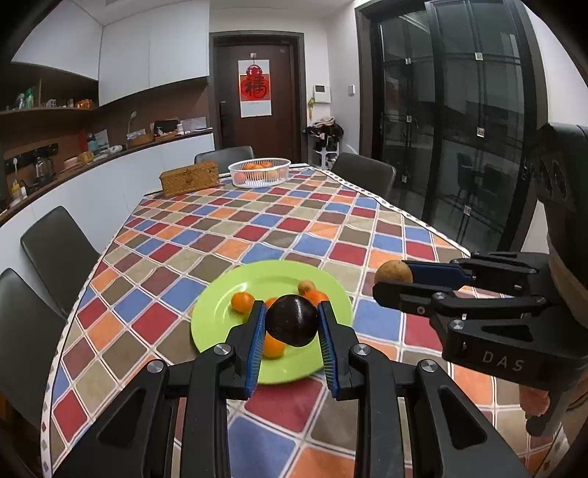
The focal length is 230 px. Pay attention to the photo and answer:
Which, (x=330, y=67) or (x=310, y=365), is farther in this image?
(x=330, y=67)

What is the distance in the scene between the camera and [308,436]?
6.44 inches

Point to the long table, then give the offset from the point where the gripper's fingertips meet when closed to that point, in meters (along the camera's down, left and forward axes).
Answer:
[294,220], offset (-0.109, -0.007, 0.435)

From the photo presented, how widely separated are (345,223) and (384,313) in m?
0.290

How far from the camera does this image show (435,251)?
0.424 meters

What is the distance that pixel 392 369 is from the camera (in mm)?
72

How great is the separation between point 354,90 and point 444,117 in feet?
3.006

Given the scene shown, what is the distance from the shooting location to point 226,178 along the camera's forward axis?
979 mm

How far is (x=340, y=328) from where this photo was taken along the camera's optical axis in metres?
0.098

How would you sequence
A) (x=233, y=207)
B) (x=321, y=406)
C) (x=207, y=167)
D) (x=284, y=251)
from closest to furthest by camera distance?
(x=321, y=406)
(x=284, y=251)
(x=233, y=207)
(x=207, y=167)

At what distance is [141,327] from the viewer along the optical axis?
27.7 cm

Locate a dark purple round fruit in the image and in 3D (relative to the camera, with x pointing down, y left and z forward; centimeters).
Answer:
(291,320), at (3.4, 0.0, 10.8)

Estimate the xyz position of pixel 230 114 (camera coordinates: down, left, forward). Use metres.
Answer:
(-1.369, 0.611, 1.932)

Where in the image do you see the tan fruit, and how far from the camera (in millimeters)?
(392, 271), 144 millimeters

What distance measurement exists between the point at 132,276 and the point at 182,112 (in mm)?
1901

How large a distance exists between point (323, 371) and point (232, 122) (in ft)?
7.714

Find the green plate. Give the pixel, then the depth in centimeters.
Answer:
(265, 276), 35.9 centimeters

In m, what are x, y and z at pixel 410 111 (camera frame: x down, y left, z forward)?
(-1.029, -0.883, 1.277)

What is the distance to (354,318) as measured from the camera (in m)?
0.294

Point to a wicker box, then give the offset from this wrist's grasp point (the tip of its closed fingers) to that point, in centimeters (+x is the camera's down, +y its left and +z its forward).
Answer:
(189, 178), offset (-32.4, 41.4, 69.0)

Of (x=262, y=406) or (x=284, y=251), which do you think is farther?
(x=284, y=251)

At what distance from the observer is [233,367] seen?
2.99 inches
